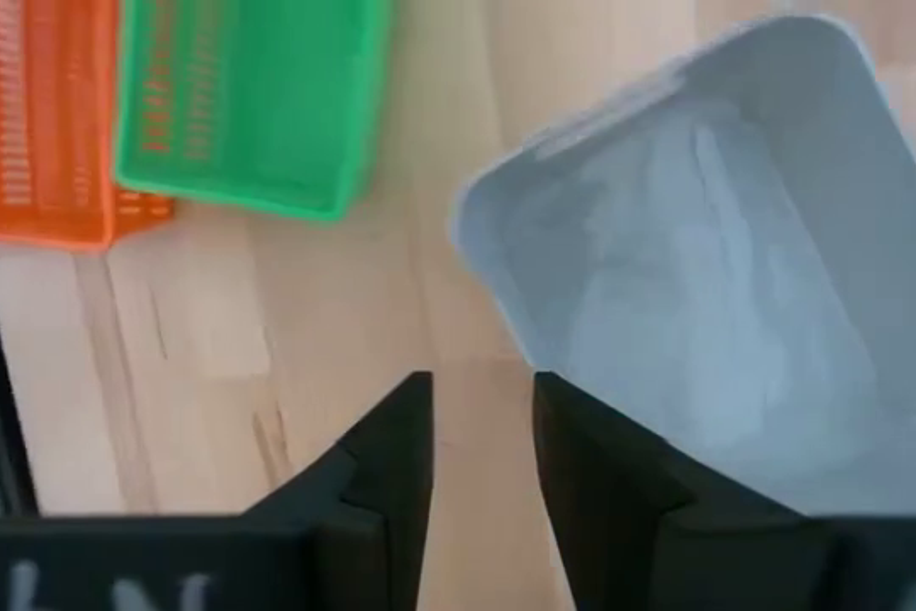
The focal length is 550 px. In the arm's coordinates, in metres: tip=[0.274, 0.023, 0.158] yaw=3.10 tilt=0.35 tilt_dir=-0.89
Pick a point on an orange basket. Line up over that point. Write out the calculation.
Orange basket: at (9, 58)
Spot straight below the gripper: (542, 314)
Error right in the picture ≈ -0.286 m
Error up in the picture ≈ 0.133 m
Picture right, in the arm's axes = (cos(yaw), sin(yaw)) = (cos(3.10), sin(3.10)) = (-0.999, 0.042)
Picture up, in the arm's axes = (-sin(yaw), cos(yaw)) = (-0.042, -0.999)
Move = error right * picture right + error up * picture up = -0.286 * (-0.999, 0.042) + 0.133 * (-0.042, -0.999) = (0.280, -0.145) m
Goal = tip + move = (0.274, 0.023) + (0.280, -0.145) = (0.554, -0.122) m
Distance to move = sqrt(0.280^2 + (-0.145)^2) = 0.315 m
Lined up to begin with (within 0.02 m)? 0.315 >= 0.02, so no
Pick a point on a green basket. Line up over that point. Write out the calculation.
Green basket: at (250, 92)
Spot straight below the gripper: (542, 314)
Error right in the picture ≈ -0.152 m
Error up in the picture ≈ 0.112 m
Picture right, in the arm's axes = (cos(yaw), sin(yaw)) = (cos(3.10), sin(3.10)) = (-0.999, 0.042)
Picture up, in the arm's axes = (-sin(yaw), cos(yaw)) = (-0.042, -0.999)
Move = error right * picture right + error up * picture up = -0.152 * (-0.999, 0.042) + 0.112 * (-0.042, -0.999) = (0.147, -0.118) m
Goal = tip + move = (0.274, 0.023) + (0.147, -0.118) = (0.421, -0.095) m
Distance to move = sqrt(0.147^2 + (-0.118)^2) = 0.189 m
Lined up to begin with (within 0.02 m)? 0.189 >= 0.02, so no
